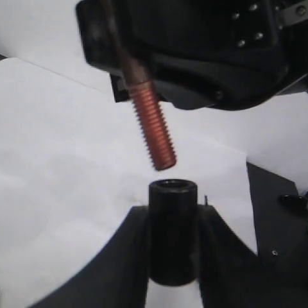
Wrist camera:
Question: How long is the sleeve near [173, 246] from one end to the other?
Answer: ~3.5cm.

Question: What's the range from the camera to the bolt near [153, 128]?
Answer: ~11.5cm.

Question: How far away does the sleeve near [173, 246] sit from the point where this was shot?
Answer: ~10.4cm.

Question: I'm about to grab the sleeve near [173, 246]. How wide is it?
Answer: ~1.5cm.

